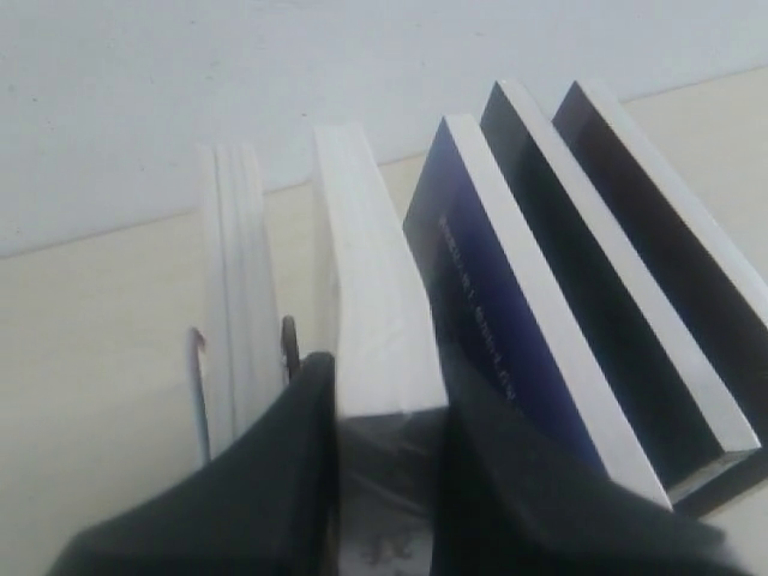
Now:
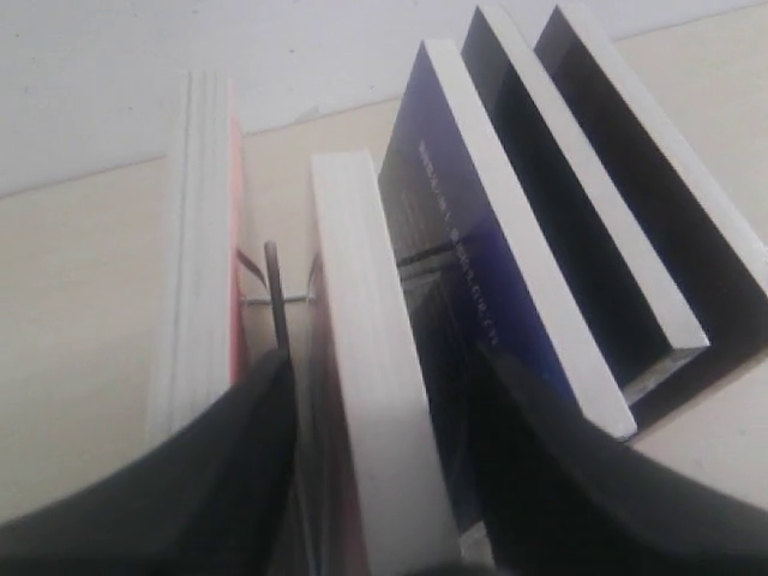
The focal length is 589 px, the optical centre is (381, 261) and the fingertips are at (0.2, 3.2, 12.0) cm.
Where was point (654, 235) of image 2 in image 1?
[687, 314]
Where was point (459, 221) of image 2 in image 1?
[482, 296]
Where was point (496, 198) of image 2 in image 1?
[519, 269]
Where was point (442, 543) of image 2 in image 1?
out of view
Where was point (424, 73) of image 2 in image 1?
[445, 148]
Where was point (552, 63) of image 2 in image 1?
[571, 134]
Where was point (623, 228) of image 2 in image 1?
[652, 303]
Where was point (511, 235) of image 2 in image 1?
[536, 307]
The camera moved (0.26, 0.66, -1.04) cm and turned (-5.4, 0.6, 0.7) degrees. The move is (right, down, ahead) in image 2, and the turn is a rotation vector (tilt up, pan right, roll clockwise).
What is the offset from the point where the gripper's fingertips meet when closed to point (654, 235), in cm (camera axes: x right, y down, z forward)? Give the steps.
In image 1: (687, 314)
Lens distortion: small
Without the rotation = (687, 314) rotated by (5.4, -0.6, -0.7) degrees = (678, 255)
Shift in x = 678 - 654 = 24 px
Pixels from centre = 678 - 381 = 297 px
Depth = (focal length × move right - pixels from centre × move ahead) / shift = (589 × 0.26 - 297 × (-1.04)) / 24 = (153.14 - (-308.88)) / 24 = 462.02 / 24 = 19.3 cm
Right of the camera = (x - centre x) × depth / focal length = (654 - 381) × 19.3 / 589 = 8.9 cm
Down from the camera = (y - centre y) × depth / focal length = (235 - 261) × 19.3 / 589 = -0.9 cm
Offset = (right, down, depth) - fingertips = (8.9, -0.9, 19.3) - (0.2, 3.2, 12.0) = (8.7, -4.1, 7.3) cm
Between the fingers? no
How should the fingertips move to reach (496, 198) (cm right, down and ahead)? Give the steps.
In image 1: (519, 269)
Lens distortion: small
Without the rotation = (519, 269) rotated by (5.4, -0.6, -0.7) degrees = (513, 212)
Shift in x = 513 - 496 = 17 px
Pixels from centre = 513 - 381 = 132 px
Depth = (focal length × move right - pixels from centre × move ahead) / shift = (589 × 0.26 - 132 × (-1.04)) / 17 = (153.14 - (-137.28)) / 17 = 290.42 / 17 = 17.1 cm
Right of the camera = (x - centre x) × depth / focal length = (496 - 381) × 17.1 / 589 = 3.3 cm
Down from the camera = (y - centre y) × depth / focal length = (198 - 261) × 17.1 / 589 = -1.8 cm
Offset = (right, down, depth) - fingertips = (3.3, -1.8, 17.1) - (0.2, 3.2, 12.0) = (3.1, -5.0, 5.1) cm
Between the fingers? no
